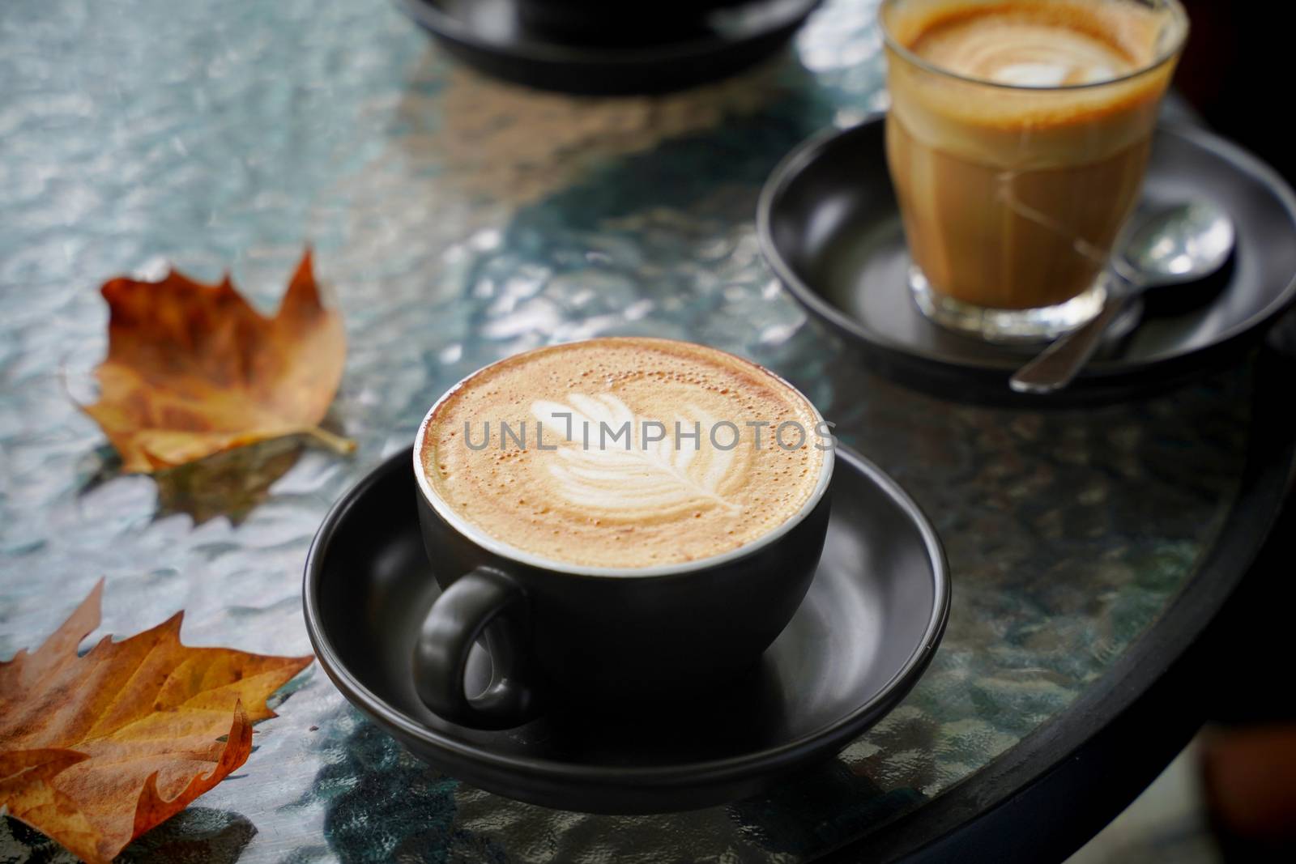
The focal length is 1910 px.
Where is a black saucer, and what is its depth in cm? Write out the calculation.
Position in the image: (656, 744)
Endpoints: (319, 661), (931, 656)
Apparent span = √((931 - 319)² + (661 - 656)²) = 612 px
True span ≈ 14.5 cm
Depth = focal length · true span / apparent span = 1910 · 14.5 / 612 = 45.3 cm
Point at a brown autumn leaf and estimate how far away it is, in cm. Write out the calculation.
Position in the image: (214, 368)
Endpoints: (100, 384), (343, 352)
Apparent span = √((343 - 100)² + (384 - 352)²) = 245 px
True span ≈ 7.4 cm
Depth = focal length · true span / apparent span = 1910 · 7.4 / 245 = 57.7 cm
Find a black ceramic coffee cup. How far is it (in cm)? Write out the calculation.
Position in the image: (600, 615)
Endpoints: (421, 634), (803, 595)
Apparent span = √((803 - 421)² + (634 - 595)²) = 384 px
True span ≈ 8.5 cm
Depth = focal length · true span / apparent span = 1910 · 8.5 / 384 = 42.3 cm
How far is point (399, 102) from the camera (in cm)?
73.7
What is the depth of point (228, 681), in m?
0.474
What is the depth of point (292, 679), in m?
0.484
